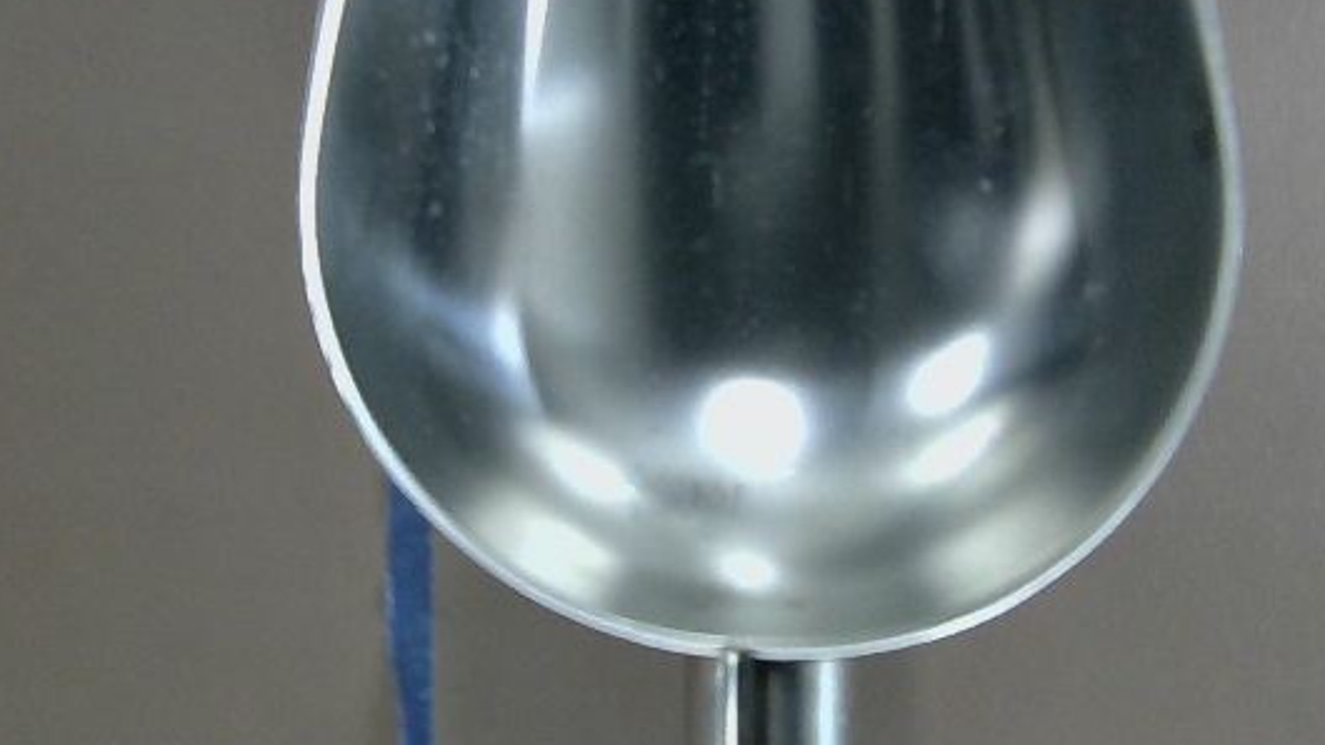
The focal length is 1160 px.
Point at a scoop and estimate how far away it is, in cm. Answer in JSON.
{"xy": [768, 188], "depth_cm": 14.5}
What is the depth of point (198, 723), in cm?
25.6
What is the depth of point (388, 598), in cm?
25.2
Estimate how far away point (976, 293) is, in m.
0.140
